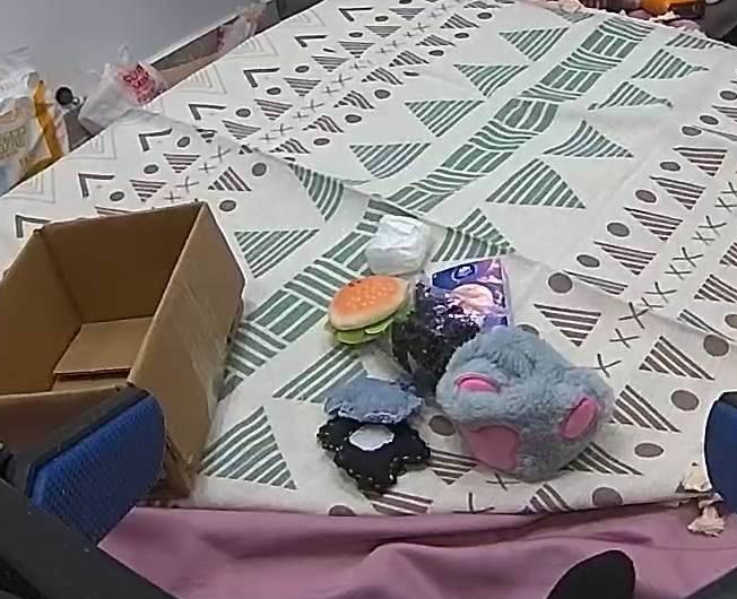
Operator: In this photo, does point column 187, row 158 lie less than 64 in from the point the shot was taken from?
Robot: yep
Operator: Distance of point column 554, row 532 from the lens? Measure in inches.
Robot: It's 18.3 in away.
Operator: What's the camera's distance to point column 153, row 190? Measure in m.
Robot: 0.805 m.
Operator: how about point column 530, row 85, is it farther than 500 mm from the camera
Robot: yep
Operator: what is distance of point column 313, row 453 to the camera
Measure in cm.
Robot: The camera is 52.4 cm from point column 313, row 453.
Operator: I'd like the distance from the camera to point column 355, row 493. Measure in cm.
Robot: Looks like 49.8 cm.
